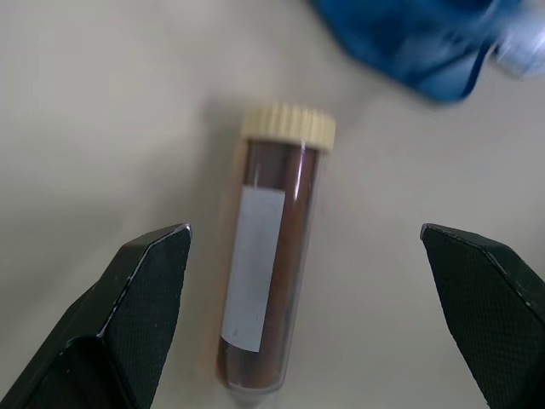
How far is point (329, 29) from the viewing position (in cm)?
15.1

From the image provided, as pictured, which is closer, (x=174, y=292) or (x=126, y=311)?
(x=126, y=311)

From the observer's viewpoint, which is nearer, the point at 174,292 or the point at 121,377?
the point at 121,377

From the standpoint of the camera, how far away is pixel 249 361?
12.5 cm

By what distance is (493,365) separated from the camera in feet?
0.227

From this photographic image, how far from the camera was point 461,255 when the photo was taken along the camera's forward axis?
81 mm

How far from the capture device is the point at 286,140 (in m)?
0.118

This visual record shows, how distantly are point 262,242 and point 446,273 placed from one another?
6.0 centimetres

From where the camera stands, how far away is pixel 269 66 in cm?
14.4

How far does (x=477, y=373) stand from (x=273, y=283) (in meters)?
0.067

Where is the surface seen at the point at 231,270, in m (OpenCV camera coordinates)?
(-0.016, 0.025, 0.128)

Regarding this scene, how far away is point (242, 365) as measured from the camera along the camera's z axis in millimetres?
125

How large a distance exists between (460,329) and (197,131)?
0.113 metres

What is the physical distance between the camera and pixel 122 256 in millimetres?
73

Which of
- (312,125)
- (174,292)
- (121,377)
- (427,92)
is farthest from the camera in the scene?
(427,92)

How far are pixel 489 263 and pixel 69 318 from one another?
0.084 m

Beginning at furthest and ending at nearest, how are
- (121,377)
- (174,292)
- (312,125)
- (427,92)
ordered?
(427,92)
(312,125)
(174,292)
(121,377)

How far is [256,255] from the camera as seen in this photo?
0.122 metres

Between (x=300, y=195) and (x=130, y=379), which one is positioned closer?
(x=130, y=379)

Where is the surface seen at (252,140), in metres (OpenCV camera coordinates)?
(-0.007, -0.025, 0.125)

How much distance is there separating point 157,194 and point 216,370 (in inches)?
2.90

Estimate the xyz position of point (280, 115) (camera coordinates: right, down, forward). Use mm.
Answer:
(3, -32, 119)
